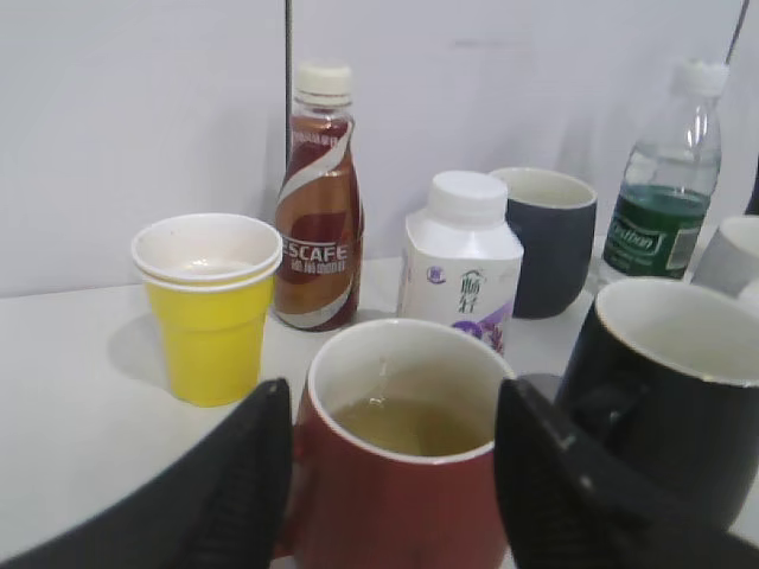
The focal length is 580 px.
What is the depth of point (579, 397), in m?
0.23
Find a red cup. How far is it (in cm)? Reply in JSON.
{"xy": [372, 506], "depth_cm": 18.3}
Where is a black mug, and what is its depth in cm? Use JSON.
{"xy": [543, 208], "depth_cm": 37.4}
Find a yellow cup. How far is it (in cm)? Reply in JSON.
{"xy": [211, 320], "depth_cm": 27.4}
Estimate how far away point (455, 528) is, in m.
0.19
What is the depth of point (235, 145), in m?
0.39
